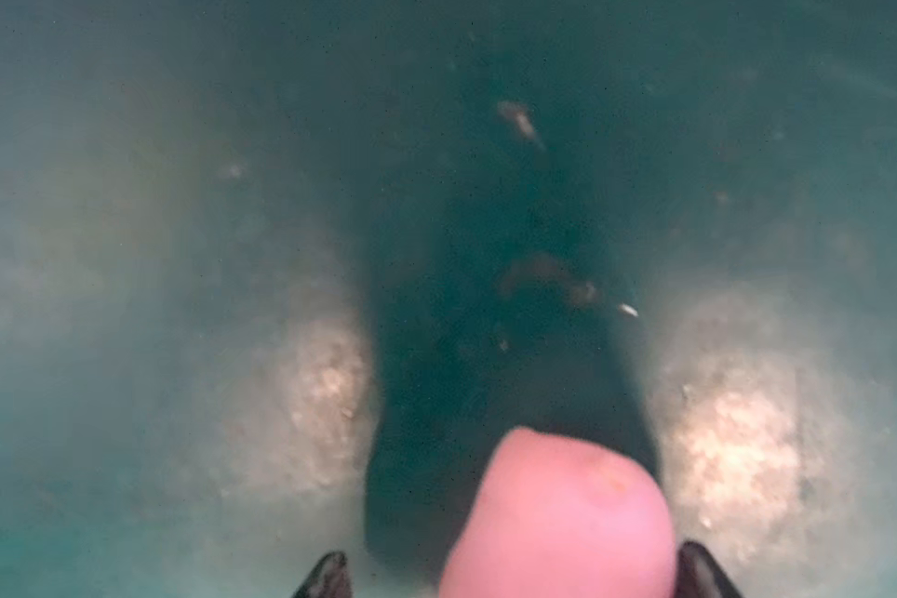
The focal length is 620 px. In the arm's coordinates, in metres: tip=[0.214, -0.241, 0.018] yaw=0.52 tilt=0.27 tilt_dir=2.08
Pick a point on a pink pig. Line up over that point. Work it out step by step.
Pink pig: at (559, 570)
Spot straight below the gripper: (508, 563)
Offset right in the image ~ 0.007 m
Offset up in the image ~ 0.009 m
Image right, in the arm's axes = (cos(yaw), sin(yaw)) = (cos(0.52), sin(0.52)) = (0.868, 0.497)
Image up, in the arm's axes = (-sin(yaw), cos(yaw)) = (-0.497, 0.868)
Move = offset right * image right + offset up * image up = 0.007 * (0.868, 0.497) + 0.009 * (-0.497, 0.868) = (0.002, 0.011) m
Target = tip + move = (0.214, -0.241) + (0.002, 0.011) = (0.216, -0.230) m
Length of the move = sqrt(0.002**2 + 0.011**2) = 0.011 m
Already lined up (within 0.02 m)? 0.011 < 0.02, so yes
